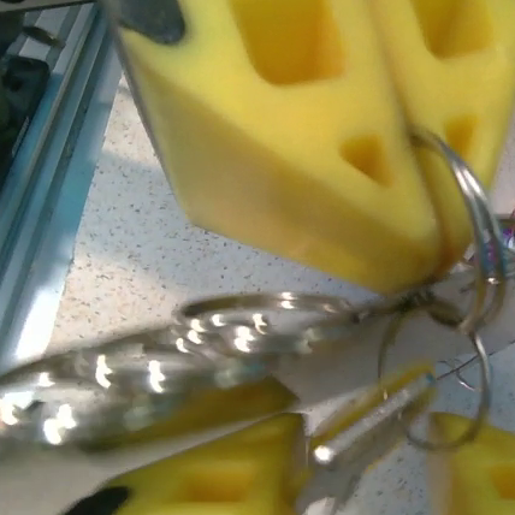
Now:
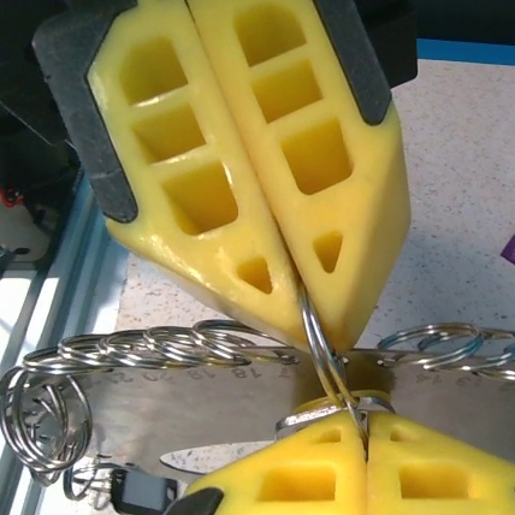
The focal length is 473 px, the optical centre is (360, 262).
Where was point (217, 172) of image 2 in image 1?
moved
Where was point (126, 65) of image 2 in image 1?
out of view
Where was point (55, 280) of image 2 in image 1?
out of view
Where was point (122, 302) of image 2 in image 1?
[67, 284]
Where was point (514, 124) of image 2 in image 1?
hidden
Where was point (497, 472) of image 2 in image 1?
on the gripper
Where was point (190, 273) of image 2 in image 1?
moved
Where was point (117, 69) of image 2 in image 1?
out of view
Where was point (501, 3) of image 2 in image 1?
hidden
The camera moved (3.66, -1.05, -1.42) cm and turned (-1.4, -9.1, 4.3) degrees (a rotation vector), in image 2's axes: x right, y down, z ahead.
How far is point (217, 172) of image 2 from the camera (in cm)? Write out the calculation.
In image 1: it moved, so can't triangulate
Depth ≈ 7.7 cm
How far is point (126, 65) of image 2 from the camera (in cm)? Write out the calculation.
In image 1: out of view, so can't triangulate
Depth ≈ 7.7 cm
